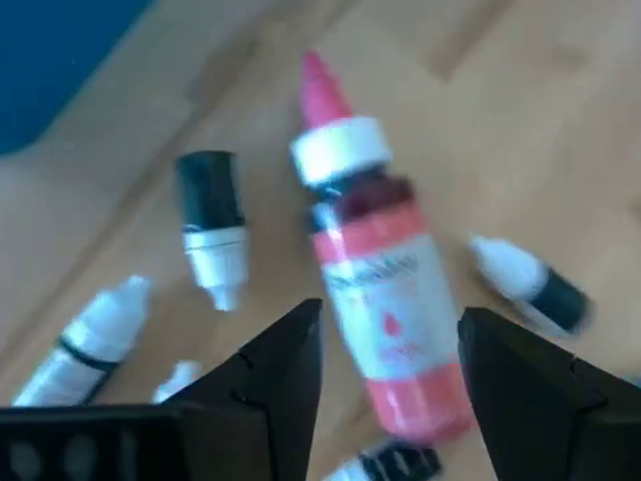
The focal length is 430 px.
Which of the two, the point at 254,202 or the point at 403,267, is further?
the point at 254,202

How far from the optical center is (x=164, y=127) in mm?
162

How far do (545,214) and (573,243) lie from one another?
1.8cm

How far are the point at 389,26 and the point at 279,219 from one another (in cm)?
9.1

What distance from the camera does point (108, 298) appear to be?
0.147 metres

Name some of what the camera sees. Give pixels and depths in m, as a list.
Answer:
- red-bodied bottle (373, 267): 0.137 m

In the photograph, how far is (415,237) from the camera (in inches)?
5.64

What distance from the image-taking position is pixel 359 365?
0.143 meters

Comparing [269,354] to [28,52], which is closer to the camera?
[269,354]

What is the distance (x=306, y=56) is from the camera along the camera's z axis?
0.551ft

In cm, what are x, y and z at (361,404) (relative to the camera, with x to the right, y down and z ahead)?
(1.6, 6.3, 16.5)

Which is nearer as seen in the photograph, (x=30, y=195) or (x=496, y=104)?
(x=30, y=195)

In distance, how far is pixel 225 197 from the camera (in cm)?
14.5

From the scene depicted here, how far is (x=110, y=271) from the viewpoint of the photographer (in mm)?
158

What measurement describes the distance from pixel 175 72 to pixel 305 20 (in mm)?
53

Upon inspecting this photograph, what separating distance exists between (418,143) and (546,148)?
0.192ft

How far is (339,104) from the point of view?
15.2 centimetres

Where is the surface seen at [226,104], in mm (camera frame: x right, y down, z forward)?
(-35, -51, 165)
